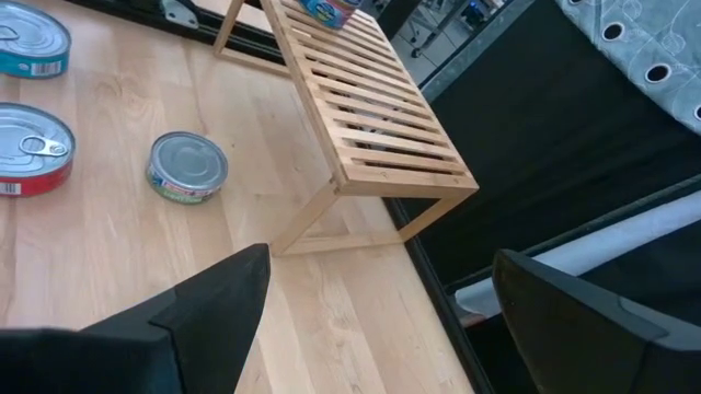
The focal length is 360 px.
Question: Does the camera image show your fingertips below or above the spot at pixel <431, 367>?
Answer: In the camera image, the fingertips are above the spot at pixel <431, 367>.

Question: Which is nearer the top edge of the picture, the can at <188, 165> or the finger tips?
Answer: The can at <188, 165> is closer to the top edge than the finger tips.

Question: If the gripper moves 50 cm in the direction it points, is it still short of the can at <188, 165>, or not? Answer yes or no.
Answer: no

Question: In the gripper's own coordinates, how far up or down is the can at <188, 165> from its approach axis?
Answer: The gripper should go 5.1 cm down.

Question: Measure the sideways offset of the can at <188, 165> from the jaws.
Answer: That's 20.0 cm to the left.

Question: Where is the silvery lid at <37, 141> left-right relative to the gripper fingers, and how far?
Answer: It comes to 30.1 cm to the left.

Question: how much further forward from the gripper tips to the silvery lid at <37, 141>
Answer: About 22.3 cm along the axis.

